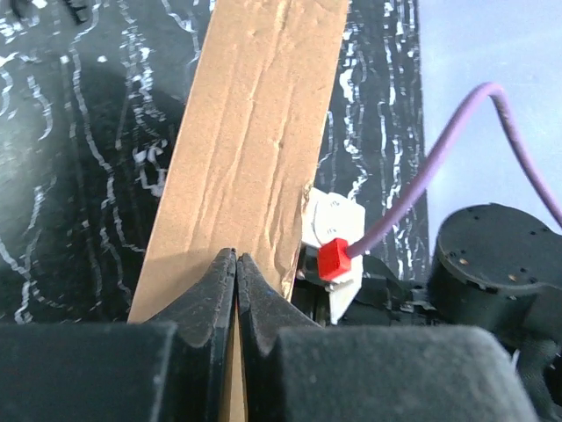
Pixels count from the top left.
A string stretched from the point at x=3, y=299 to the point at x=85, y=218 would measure 7.1 cm.
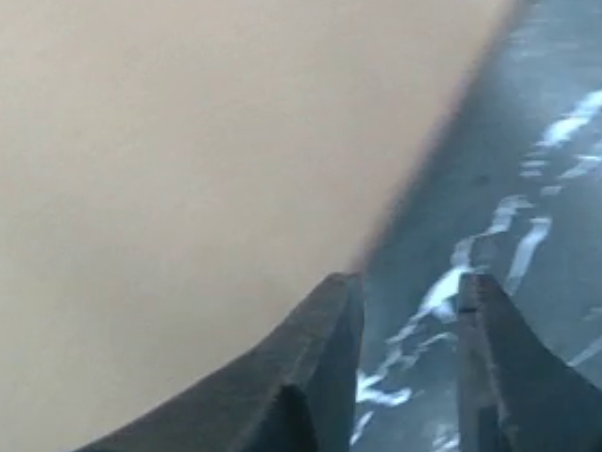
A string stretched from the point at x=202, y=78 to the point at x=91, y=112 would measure 2.5 cm.
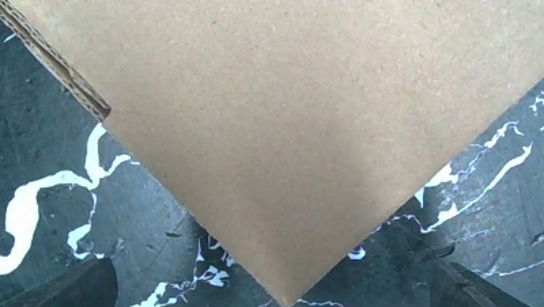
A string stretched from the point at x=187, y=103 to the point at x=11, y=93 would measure 9.7 cm.
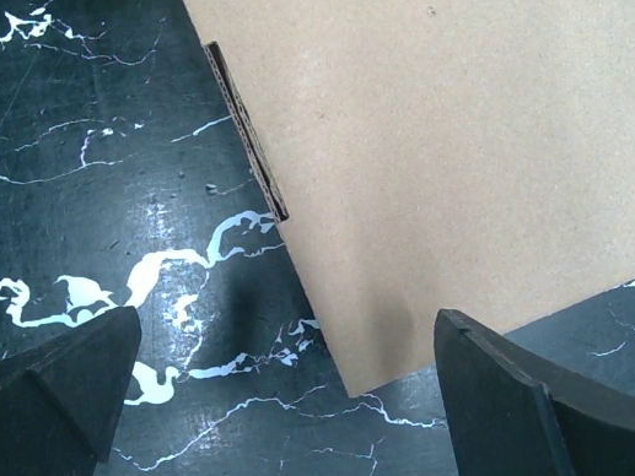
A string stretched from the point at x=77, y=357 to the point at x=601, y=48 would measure 17.3 cm.
